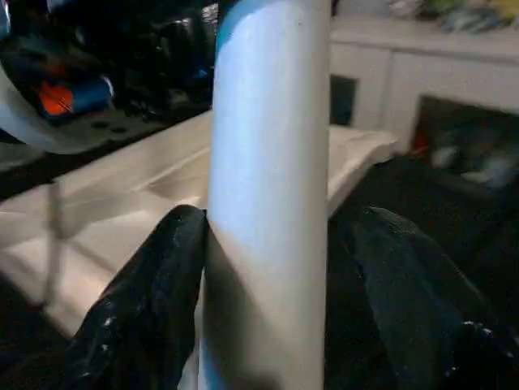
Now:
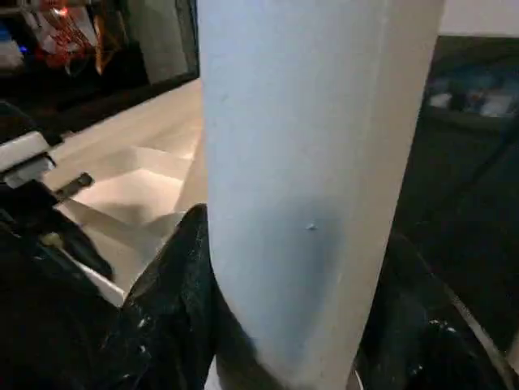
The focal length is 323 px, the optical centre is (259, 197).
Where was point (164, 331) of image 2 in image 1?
on the gripper
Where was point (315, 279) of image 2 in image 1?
out of view
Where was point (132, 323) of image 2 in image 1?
on the gripper
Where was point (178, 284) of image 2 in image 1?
on the gripper
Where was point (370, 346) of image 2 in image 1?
on the gripper
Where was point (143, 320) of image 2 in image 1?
on the gripper
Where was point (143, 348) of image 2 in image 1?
on the gripper
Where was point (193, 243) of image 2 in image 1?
on the gripper
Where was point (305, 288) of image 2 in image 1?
out of view
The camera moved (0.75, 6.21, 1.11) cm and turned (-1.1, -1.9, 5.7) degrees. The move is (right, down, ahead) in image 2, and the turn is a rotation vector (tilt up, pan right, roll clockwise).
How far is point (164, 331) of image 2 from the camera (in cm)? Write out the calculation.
Match in image 1: it moves with the camera, so can't triangulate
Estimated depth ~ 6.0 cm
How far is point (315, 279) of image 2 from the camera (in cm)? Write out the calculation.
Match in image 1: out of view, so can't triangulate
Estimated depth ~ 6.8 cm
